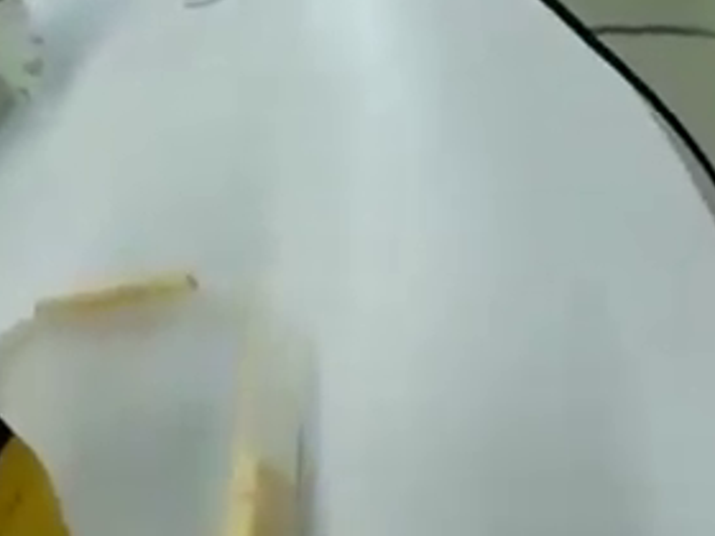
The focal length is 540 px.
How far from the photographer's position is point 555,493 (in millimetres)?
169

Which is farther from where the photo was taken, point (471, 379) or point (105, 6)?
point (105, 6)

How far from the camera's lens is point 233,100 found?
0.350m

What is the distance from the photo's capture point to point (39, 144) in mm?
391

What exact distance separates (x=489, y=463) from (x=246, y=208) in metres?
0.178

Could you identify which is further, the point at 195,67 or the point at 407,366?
the point at 195,67

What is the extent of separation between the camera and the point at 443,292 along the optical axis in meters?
0.227

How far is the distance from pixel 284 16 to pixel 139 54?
0.143m

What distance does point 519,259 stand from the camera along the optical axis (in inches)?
9.04

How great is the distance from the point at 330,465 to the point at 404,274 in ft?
0.290

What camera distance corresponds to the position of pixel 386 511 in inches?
6.93

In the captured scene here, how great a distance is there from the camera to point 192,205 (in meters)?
0.293

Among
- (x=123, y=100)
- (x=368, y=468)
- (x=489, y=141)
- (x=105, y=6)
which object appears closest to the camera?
(x=368, y=468)

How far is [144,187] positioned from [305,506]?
0.726 feet

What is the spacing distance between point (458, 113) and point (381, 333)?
0.144 m

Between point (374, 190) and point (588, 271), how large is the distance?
11.2cm

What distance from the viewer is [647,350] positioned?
19.3cm

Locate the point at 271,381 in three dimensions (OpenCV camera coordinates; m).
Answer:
(-0.035, 0.046, 0.216)

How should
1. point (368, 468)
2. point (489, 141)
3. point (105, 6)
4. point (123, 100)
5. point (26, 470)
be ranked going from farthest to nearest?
1. point (105, 6)
2. point (123, 100)
3. point (489, 141)
4. point (368, 468)
5. point (26, 470)

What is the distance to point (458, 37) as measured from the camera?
344 mm

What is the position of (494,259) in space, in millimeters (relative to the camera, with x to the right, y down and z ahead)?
(61, -5, 232)

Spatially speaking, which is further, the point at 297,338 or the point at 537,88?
the point at 537,88

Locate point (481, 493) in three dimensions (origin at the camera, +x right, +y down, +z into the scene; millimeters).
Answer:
(47, 75, 174)
